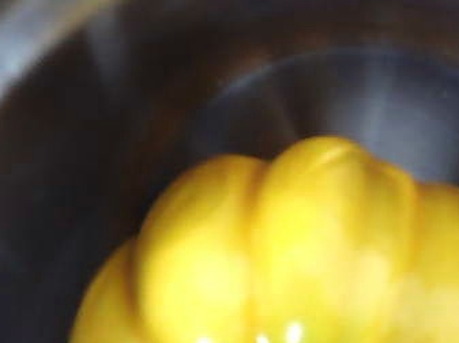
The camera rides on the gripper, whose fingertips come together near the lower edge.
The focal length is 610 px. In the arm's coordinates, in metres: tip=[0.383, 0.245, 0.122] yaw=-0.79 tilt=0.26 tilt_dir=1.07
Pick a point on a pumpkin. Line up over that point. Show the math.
Pumpkin: at (309, 331)
Where the gripper would land: (309, 341)
Error right in the picture ≈ 0.003 m
Error up in the picture ≈ 0.018 m
Picture right, in the arm's axes = (cos(yaw), sin(yaw)) = (cos(-0.79), sin(-0.79)) = (0.704, -0.710)
Picture up, in the arm's axes = (-sin(yaw), cos(yaw)) = (0.710, 0.704)
Move = error right · picture right + error up · picture up = 0.003 · (0.704, -0.710) + 0.018 · (0.710, 0.704) = (0.015, 0.011) m
Target = tip + move = (0.383, 0.245) + (0.015, 0.011) = (0.398, 0.256) m
Distance to move = √(0.015² + 0.011²) = 0.019 m
Lined up already (within 0.02 m)? 0.019 < 0.02, so yes
